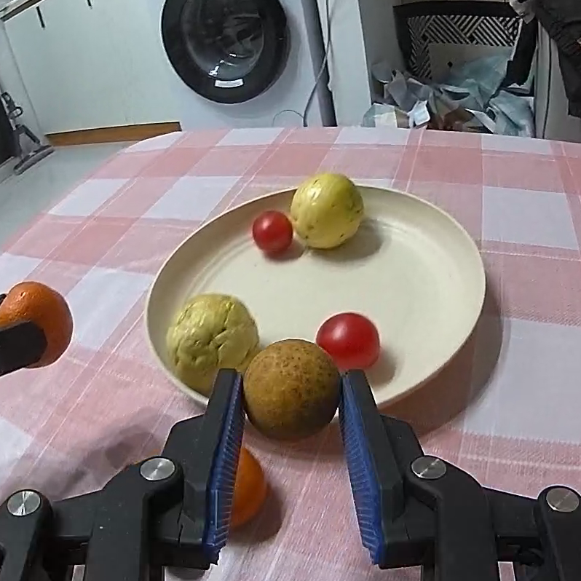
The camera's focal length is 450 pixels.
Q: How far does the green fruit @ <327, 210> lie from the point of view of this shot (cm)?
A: roughly 27.3 cm
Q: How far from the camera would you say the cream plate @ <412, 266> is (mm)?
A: roughly 270 mm
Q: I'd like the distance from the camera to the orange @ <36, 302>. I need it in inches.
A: roughly 6.6 in
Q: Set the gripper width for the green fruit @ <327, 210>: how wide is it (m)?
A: roughly 0.046 m
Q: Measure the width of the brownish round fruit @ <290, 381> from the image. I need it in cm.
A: roughly 2.4 cm
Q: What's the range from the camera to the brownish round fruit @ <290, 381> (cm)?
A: roughly 10.8 cm
